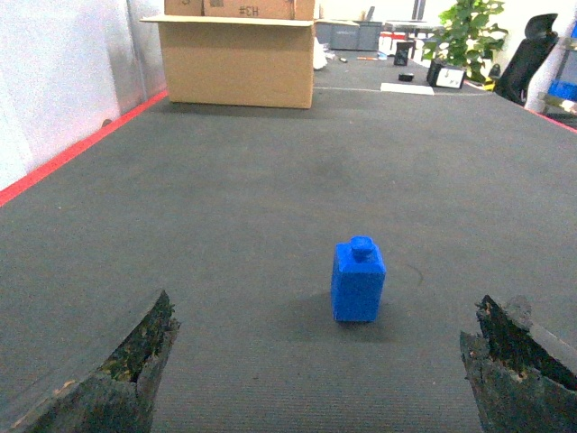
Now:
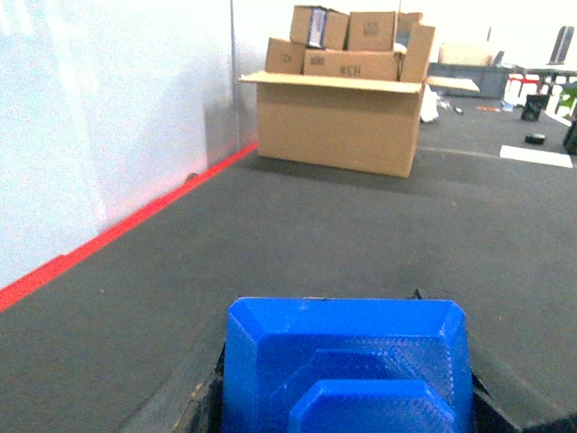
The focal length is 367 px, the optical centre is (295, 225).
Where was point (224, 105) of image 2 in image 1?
[127, 52]
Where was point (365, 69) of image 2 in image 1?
[262, 10]
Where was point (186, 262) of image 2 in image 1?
[133, 180]
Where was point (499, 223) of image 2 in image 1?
[386, 131]
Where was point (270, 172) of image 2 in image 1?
[186, 114]
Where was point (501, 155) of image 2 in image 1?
[382, 89]
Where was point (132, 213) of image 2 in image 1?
[58, 154]
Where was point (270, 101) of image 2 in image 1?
[174, 44]
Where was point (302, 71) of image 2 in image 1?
[203, 13]
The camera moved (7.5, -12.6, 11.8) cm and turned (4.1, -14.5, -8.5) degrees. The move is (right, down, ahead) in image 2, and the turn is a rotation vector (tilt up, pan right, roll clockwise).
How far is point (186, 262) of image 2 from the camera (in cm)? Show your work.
Match in image 1: (133, 180)
Lens distortion: small
With the camera's turn undone = (133, 180) rotated by (-4.1, 14.5, 8.5) degrees = (241, 194)
Parallax in y = 194 - 262 = -68 px
Pixels from centre = 194 - 225 = -31 px
Depth = (focal length * move down - pixels from centre * move ahead) / parallax = (367 * (-12.6) - (-31) * 11.8) / (-68) = (-4624.2 - (-365.8)) / (-68) = -4258.4 / (-68) = 62.6 cm
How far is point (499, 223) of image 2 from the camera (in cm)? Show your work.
Match in image 1: (386, 131)
Lens distortion: small
With the camera's turn undone = (386, 131) rotated by (-4.1, 14.5, 8.5) degrees = (504, 173)
Parallax in y = 173 - 223 = -50 px
Pixels from centre = 173 - 225 = -52 px
Depth = (focal length * move down - pixels from centre * move ahead) / parallax = (367 * (-12.6) - (-52) * 11.8) / (-50) = (-4624.2 - (-613.6)) / (-50) = -4010.6 / (-50) = 80.2 cm
